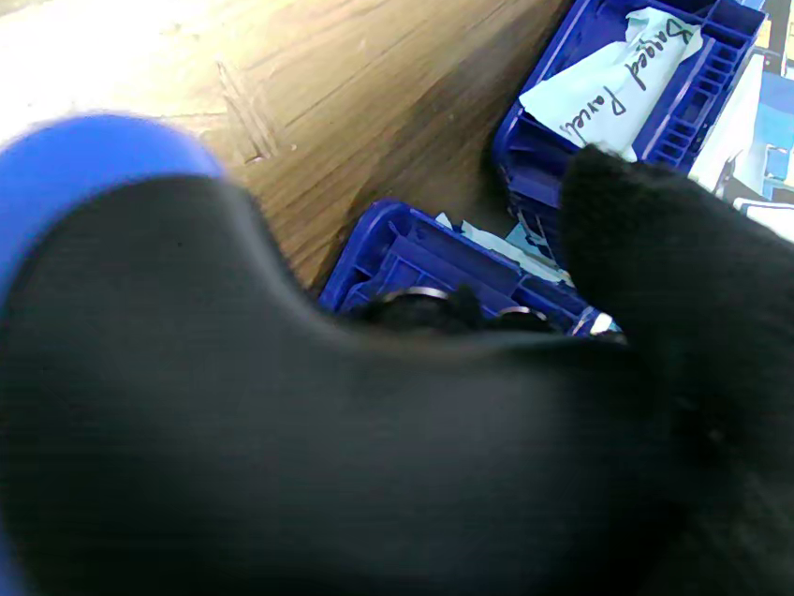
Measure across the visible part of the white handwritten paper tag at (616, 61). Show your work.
Real size ≈ 12.1 cm
Edge pixels: (571, 141), (647, 8)
Size in the image = √((647 - 571)² + (141 - 8)²) = 153 px
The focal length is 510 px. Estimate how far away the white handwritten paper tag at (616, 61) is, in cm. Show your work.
Distance from the camera = focal length × real size / size in the image = 510 × 12.1 / 153 = 40.3 cm
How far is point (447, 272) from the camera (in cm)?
27.2
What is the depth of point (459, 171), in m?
0.400
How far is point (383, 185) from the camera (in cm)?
31.2
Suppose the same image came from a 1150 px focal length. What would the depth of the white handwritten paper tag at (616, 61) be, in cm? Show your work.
Distance from the camera = focal length × real size / size in the image = 1150 × 12.1 / 153 = 90.9 cm
